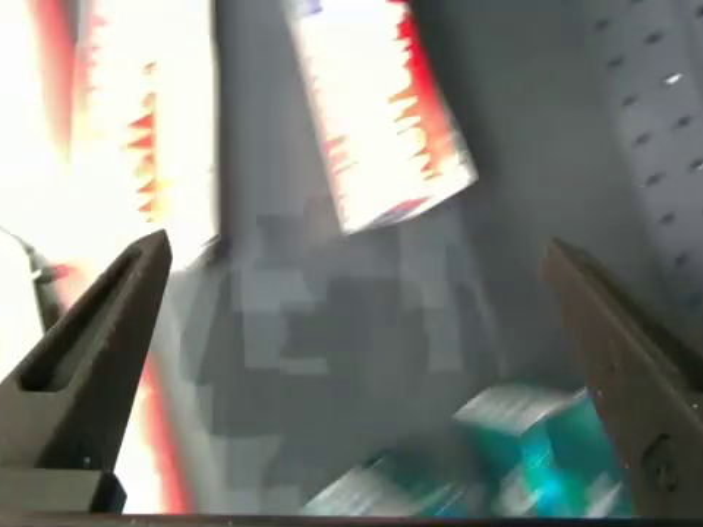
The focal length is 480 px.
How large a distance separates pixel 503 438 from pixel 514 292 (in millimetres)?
82

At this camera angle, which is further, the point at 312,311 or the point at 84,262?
the point at 312,311

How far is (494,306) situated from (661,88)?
6.32 inches

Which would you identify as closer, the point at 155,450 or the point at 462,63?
the point at 155,450

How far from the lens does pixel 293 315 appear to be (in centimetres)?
22.6

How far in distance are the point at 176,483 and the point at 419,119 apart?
18.2cm

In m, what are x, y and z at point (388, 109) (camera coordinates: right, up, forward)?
(0.015, 0.064, 0.199)

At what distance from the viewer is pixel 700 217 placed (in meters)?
0.281

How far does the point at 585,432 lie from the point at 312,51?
21.1 centimetres

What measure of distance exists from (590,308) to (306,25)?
0.195 m

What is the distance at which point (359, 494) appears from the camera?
19.5 centimetres

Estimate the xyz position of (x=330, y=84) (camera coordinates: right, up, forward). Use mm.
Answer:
(-11, 84, 222)

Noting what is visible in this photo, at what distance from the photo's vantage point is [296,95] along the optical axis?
234mm

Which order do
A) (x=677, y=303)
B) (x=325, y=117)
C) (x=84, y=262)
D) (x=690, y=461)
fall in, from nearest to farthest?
1. (x=690, y=461)
2. (x=84, y=262)
3. (x=325, y=117)
4. (x=677, y=303)

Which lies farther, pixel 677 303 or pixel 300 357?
pixel 677 303

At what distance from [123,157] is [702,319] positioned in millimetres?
326

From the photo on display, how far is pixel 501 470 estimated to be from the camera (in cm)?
22.0

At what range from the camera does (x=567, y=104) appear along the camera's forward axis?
295mm

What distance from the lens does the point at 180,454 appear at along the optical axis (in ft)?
0.646

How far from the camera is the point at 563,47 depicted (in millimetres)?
299

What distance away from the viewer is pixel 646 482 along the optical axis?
0.282 ft

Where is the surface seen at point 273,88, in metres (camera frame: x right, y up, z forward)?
(-0.039, 0.085, 0.231)

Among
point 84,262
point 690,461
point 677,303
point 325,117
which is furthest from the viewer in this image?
point 677,303
